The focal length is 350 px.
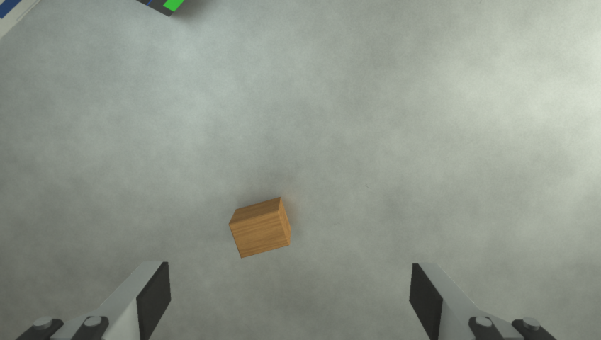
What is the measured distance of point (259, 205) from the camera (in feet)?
0.74

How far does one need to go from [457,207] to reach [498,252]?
4.5 centimetres

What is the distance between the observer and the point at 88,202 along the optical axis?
23.2 centimetres

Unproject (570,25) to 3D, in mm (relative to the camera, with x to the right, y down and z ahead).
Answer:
(158, -85, 208)

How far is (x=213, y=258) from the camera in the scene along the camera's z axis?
242 mm

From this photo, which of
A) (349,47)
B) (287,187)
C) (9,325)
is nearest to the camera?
(349,47)

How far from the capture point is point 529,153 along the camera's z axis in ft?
0.74

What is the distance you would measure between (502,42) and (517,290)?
16.9cm

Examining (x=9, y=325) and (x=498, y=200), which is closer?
(x=498, y=200)

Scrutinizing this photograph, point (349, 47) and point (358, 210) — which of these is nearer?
point (349, 47)

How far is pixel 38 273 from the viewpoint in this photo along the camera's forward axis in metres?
0.24

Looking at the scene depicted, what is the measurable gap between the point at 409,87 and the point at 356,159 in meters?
0.05

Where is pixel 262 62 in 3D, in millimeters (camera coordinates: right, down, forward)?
(-23, -64, 212)

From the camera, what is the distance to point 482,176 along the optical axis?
9.03 inches

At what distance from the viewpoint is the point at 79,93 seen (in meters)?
0.22

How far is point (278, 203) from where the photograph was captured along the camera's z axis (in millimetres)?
218

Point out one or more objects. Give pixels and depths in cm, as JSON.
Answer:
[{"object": "block", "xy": [260, 227], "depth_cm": 20.9}]

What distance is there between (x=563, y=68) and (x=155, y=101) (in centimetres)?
24.9
